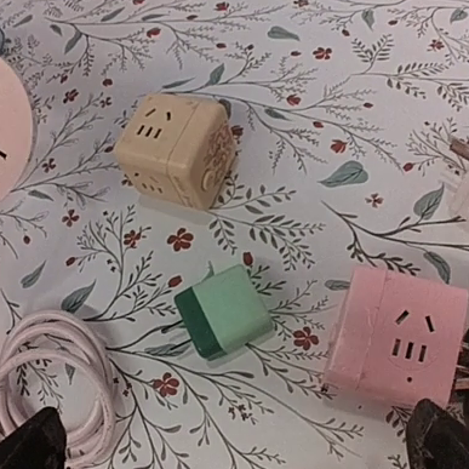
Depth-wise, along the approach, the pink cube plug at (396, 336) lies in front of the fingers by 7 cm.
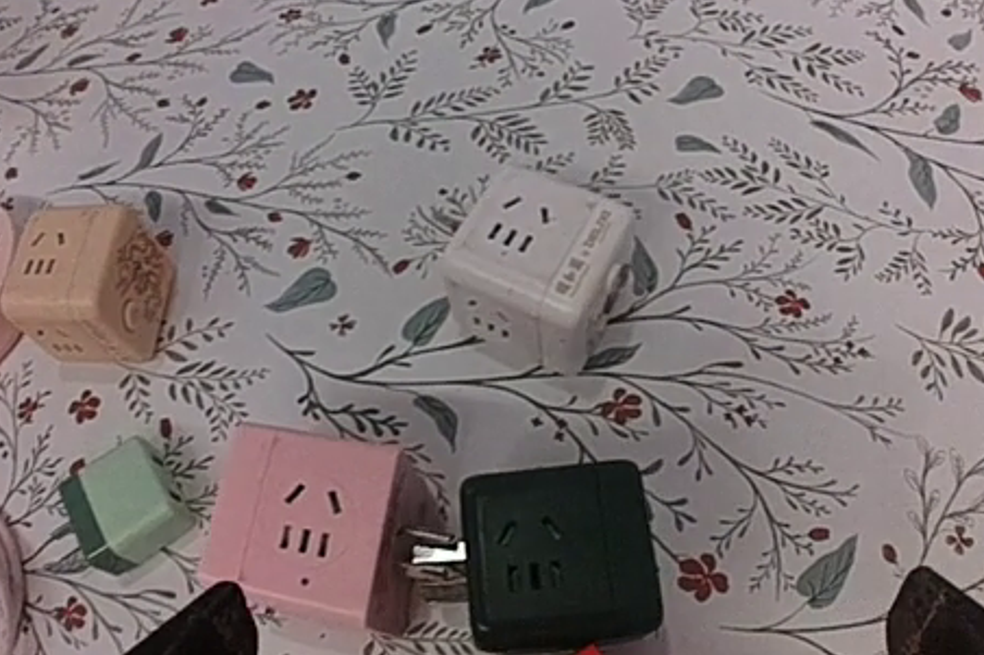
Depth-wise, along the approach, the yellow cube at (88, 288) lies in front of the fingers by 17 cm.
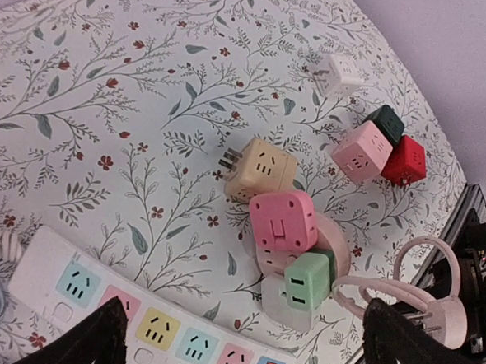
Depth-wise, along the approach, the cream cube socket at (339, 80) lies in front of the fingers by 35 cm.
